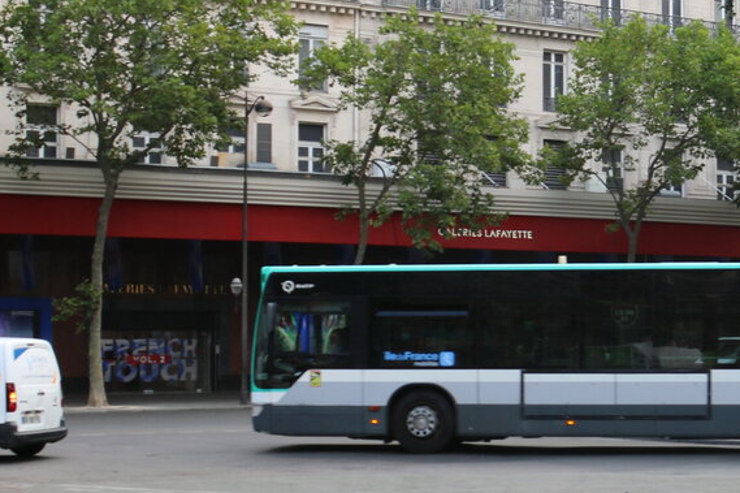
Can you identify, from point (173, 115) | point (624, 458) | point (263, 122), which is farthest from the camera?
point (263, 122)

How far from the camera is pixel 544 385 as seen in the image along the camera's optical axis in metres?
22.0

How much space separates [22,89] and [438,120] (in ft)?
36.4

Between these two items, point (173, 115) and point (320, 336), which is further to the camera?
point (173, 115)

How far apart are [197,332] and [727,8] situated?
59.6 feet

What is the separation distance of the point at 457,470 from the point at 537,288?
11.6 feet

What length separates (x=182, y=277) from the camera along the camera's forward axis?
45.0m

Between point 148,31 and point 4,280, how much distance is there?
949cm

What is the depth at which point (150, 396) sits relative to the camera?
43.5 metres

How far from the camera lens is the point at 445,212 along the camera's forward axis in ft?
139

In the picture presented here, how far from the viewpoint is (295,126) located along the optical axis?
44.8 meters

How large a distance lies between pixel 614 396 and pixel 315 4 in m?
25.7

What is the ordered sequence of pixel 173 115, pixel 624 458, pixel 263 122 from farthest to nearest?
pixel 263 122
pixel 173 115
pixel 624 458

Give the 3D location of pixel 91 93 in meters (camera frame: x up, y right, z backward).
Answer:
(3.78, -6.85, -37.42)

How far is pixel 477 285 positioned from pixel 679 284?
2.93 m

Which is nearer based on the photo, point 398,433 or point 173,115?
point 398,433

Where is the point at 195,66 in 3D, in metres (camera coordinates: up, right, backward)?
(4.40, -4.27, -37.25)

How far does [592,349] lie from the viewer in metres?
22.0

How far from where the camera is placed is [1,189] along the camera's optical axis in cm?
4019

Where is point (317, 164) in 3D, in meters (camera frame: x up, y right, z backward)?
(2.43, -1.54, -44.99)

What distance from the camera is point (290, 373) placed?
22.7 m

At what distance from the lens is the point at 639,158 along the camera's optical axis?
1954 inches

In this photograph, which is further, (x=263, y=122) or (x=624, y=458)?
(x=263, y=122)
